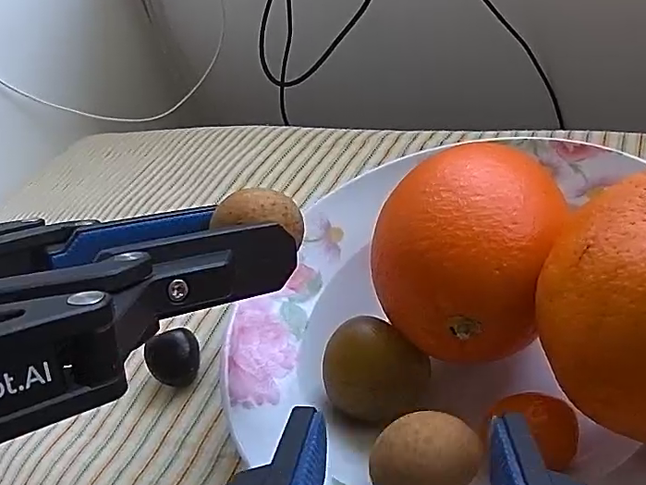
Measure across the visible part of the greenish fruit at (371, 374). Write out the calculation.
Real size: about 3.2 cm
Edge pixels: (337, 414), (404, 338)
Size in the image = sqrt((404 - 337)^2 + (414 - 338)^2) = 101 px
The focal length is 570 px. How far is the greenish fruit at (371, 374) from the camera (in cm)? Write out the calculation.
Distance from the camera = focal length * real size / size in the image = 570 * 3.2 / 101 = 18.1 cm
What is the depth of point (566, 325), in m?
0.125
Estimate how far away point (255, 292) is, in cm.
14.3
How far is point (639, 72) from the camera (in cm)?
38.2
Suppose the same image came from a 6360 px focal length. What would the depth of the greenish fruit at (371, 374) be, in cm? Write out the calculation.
Distance from the camera = focal length * real size / size in the image = 6360 * 3.2 / 101 = 201.5 cm
